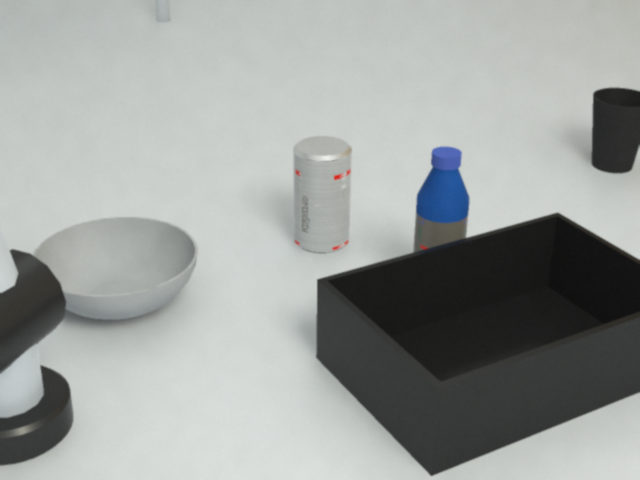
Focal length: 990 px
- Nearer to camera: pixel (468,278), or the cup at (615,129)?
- Pixel (468,278)
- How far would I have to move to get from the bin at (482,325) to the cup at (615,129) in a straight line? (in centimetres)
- 44.9 cm
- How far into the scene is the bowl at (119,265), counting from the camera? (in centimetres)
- 108.9 cm
